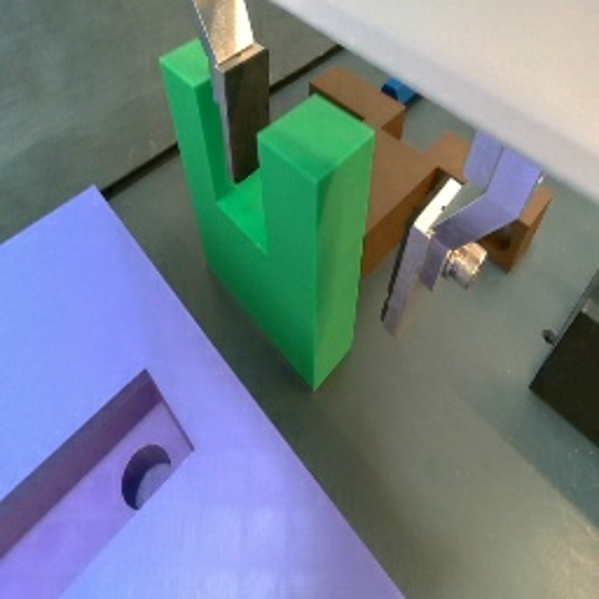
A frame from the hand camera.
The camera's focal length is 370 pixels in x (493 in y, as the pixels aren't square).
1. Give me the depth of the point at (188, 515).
4.4 inches.
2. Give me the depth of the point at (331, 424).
7.2 inches.
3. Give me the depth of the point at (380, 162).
9.2 inches.
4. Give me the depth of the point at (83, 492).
5.4 inches.
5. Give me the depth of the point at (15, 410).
5.2 inches.
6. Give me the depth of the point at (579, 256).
9.0 inches.
